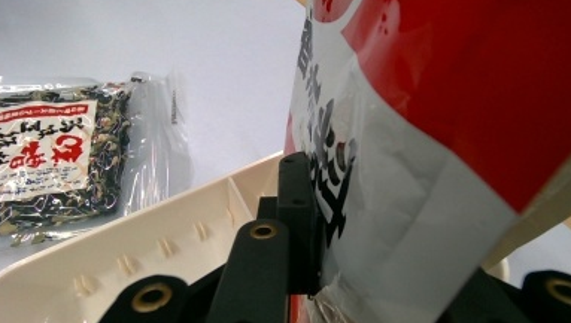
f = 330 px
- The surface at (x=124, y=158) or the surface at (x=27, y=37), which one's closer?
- the surface at (x=124, y=158)
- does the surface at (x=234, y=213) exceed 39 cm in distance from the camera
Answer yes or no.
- no
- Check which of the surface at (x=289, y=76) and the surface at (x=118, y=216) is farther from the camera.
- the surface at (x=289, y=76)
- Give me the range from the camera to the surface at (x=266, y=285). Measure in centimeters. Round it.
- approx. 6 cm
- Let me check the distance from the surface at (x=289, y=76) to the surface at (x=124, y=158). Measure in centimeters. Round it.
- approx. 19 cm
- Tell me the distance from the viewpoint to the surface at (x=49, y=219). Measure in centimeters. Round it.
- approx. 23 cm
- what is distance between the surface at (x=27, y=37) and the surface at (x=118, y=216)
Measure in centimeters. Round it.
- approx. 28 cm
